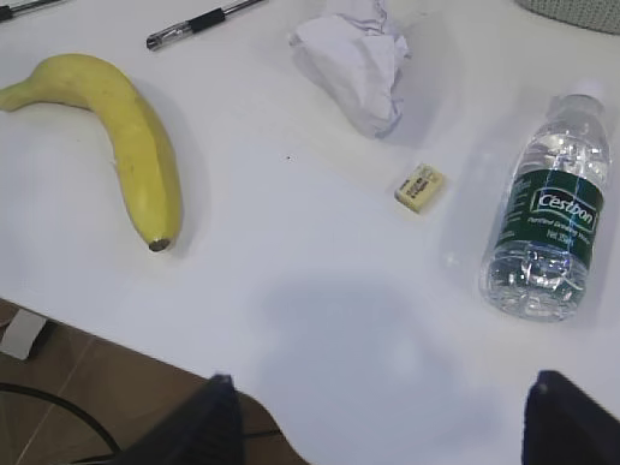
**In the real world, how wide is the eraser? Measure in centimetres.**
3.5 centimeters.

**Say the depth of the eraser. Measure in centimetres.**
41.8 centimeters.

